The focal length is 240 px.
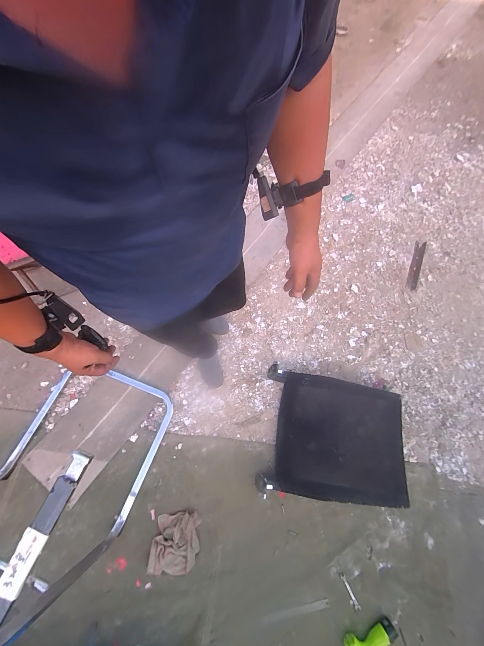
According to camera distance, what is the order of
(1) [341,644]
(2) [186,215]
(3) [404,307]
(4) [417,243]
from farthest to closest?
(4) [417,243] → (3) [404,307] → (1) [341,644] → (2) [186,215]

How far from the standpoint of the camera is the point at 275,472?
98.8cm

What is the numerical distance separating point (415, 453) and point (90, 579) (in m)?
1.353

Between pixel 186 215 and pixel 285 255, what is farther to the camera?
pixel 285 255

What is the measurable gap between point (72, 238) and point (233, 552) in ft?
3.846

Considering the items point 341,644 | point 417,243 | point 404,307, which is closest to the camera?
point 341,644

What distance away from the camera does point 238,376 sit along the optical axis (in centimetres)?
114.5

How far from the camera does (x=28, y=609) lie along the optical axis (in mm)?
674

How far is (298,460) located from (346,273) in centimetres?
99.0

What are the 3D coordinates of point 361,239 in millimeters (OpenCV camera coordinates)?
(716, -504, 1442)

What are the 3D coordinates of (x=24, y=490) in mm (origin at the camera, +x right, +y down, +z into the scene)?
(-865, 665, 953)

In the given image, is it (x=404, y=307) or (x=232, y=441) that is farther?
(x=404, y=307)

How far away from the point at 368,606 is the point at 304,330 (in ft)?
3.453

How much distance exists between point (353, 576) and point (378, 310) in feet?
3.691

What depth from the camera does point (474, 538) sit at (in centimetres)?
91.4

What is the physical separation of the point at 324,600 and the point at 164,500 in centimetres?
67.9

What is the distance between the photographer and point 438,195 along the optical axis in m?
1.555

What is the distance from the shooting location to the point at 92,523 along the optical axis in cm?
91.4

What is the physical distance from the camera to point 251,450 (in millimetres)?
1034

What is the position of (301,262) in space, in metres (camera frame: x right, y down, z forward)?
(0.111, -0.112, 0.445)

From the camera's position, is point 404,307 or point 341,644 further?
point 404,307

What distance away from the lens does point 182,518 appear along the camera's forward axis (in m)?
0.926

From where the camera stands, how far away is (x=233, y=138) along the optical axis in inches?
8.01
